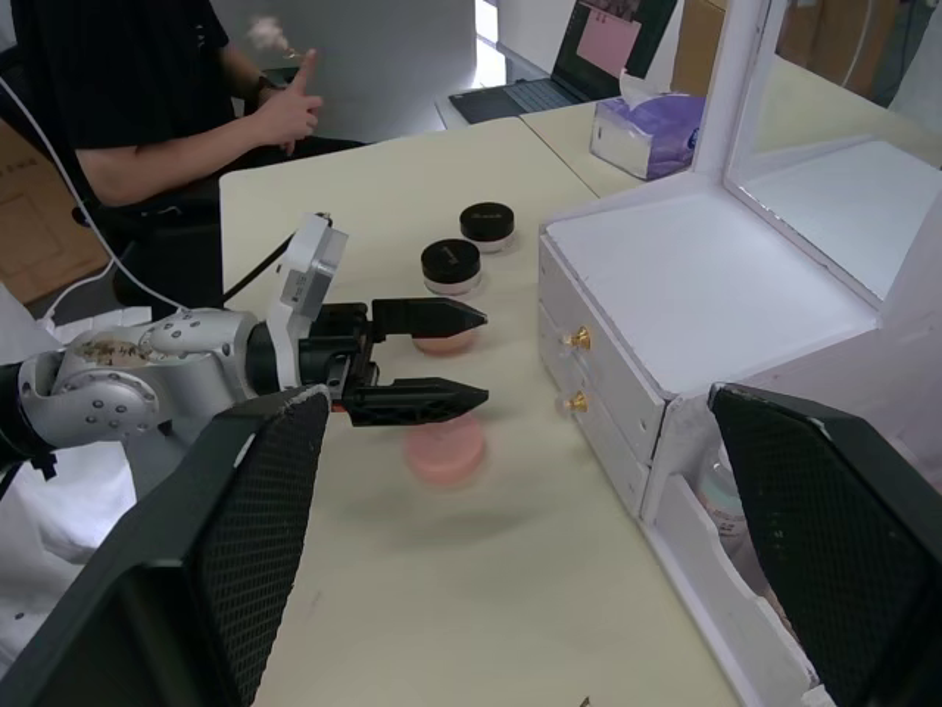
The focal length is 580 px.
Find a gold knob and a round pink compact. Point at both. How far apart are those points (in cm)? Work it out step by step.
Gold knob: at (580, 339), depth ≈ 33.5 cm
Round pink compact: at (443, 452), depth ≈ 37.4 cm
Offset across the image ≈ 10.8 cm
Depth offset = 37.4 - 33.5 = 3.9 cm
Distance = sqrt(offset across the image^2 + depth offset^2) = sqrt(10.8^2 + 3.9^2) = 11.5 cm
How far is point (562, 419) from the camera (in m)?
0.401
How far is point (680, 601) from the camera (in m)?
0.311
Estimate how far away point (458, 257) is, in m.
0.500
